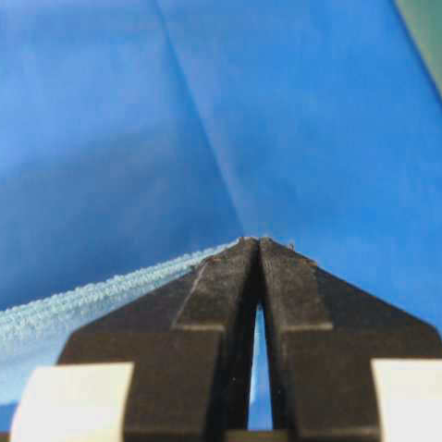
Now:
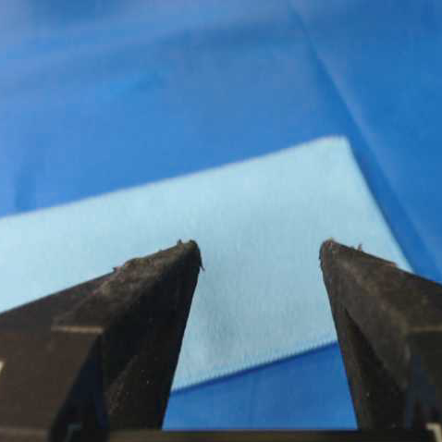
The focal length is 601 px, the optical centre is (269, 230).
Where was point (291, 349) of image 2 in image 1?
out of view
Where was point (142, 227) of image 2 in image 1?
out of view
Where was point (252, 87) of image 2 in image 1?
[19, 89]
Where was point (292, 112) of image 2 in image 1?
[76, 134]
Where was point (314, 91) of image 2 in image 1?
[107, 98]
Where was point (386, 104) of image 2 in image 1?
[201, 123]
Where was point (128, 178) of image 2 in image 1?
out of view
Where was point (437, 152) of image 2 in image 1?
[261, 201]
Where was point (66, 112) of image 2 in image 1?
out of view
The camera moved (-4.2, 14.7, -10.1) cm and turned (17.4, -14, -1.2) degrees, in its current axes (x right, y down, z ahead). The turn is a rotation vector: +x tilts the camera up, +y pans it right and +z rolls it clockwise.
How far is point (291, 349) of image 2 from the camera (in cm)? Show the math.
In image 1: out of view, so can't triangulate
Depth by eye ≈ 34.8 cm
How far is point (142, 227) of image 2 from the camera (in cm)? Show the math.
In image 1: out of view, so can't triangulate
Depth by eye ≈ 40.0 cm
